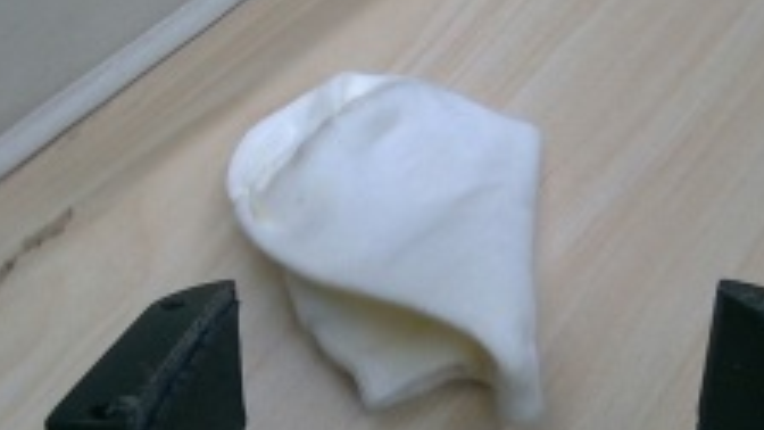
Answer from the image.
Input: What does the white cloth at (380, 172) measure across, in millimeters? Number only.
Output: 64
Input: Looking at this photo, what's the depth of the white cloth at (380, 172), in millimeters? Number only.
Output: 188
